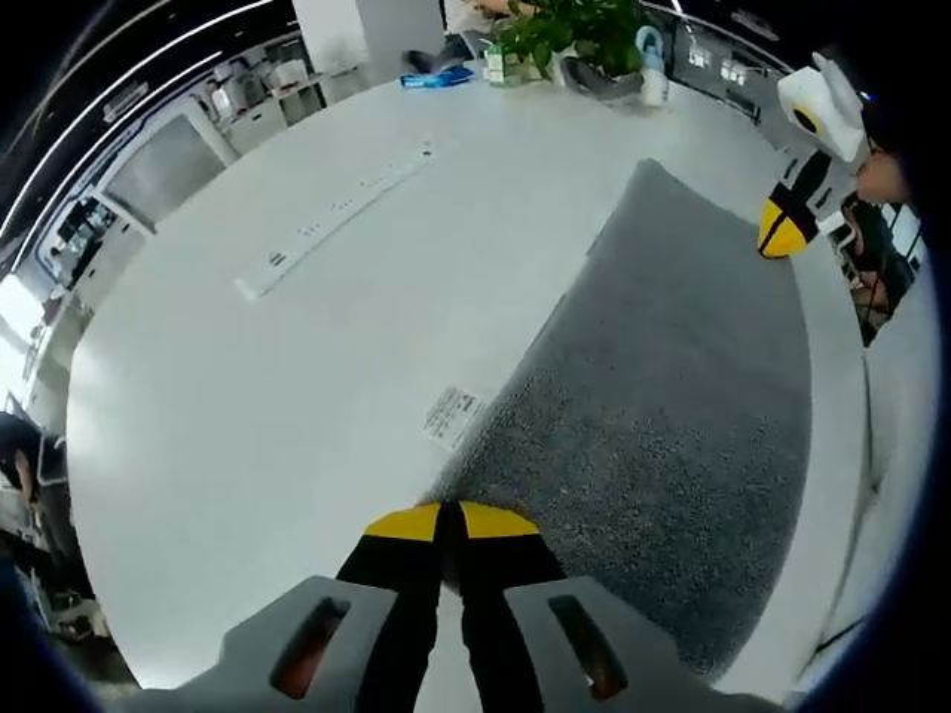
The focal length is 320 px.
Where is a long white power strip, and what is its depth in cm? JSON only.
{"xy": [335, 216], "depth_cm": 25.6}
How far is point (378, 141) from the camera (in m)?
0.348
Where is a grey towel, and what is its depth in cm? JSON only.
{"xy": [669, 401], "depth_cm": 12.6}
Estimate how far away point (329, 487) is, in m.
0.139
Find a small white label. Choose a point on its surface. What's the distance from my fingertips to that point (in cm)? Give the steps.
Where the fingertips would meet: at (457, 482), depth ≈ 12.4 cm
Small white label: at (452, 416), depth ≈ 15.2 cm
Ahead = object depth − fingertip depth = 15.2 − 12.4 = 2.8 cm
Right of the fingertips ≈ -0.3 cm
Down from the fingertips ≈ -2.3 cm
Distance = √(ahead² + right² + down²) = √(2.8² + (-0.3)² + (-2.3)²) = 3.6 cm
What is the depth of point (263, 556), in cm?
12.1
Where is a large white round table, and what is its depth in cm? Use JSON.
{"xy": [268, 416], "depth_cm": 16.3}
